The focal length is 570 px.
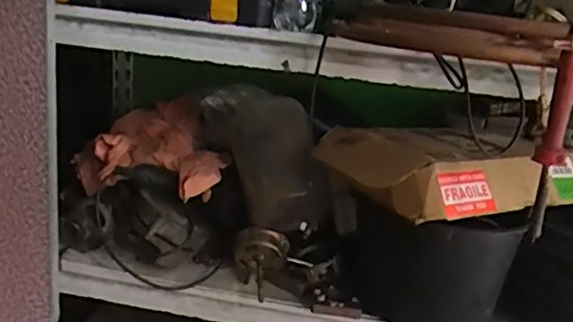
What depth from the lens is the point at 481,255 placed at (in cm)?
69.7

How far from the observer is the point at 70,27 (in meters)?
0.742

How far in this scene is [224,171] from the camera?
2.946ft

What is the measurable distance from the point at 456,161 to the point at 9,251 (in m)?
0.609

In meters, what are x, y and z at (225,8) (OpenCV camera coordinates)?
(-0.076, -0.191, 0.712)

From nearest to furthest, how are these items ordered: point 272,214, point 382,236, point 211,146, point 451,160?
point 451,160
point 382,236
point 272,214
point 211,146

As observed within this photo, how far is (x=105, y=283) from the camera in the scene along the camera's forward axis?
2.829ft

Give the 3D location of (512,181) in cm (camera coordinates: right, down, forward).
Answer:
(27.4, 2.5, 68.3)

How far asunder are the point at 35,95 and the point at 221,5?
259 millimetres

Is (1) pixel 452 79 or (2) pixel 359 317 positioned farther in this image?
(2) pixel 359 317

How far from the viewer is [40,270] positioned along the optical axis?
80.2cm

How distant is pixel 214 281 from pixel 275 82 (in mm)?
319

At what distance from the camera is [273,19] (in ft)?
2.389

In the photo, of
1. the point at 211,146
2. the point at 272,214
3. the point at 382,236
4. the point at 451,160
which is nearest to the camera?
the point at 451,160

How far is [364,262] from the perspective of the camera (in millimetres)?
801

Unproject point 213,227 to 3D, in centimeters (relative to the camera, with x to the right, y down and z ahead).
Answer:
(-11.8, 10.8, 92.0)

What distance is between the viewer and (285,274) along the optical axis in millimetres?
836

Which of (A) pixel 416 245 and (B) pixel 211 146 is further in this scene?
(B) pixel 211 146

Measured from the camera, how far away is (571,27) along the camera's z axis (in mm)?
515

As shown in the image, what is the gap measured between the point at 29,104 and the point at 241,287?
390mm

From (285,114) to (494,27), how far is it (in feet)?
1.328

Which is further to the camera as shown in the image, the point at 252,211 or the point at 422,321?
the point at 252,211

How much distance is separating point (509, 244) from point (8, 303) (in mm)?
700
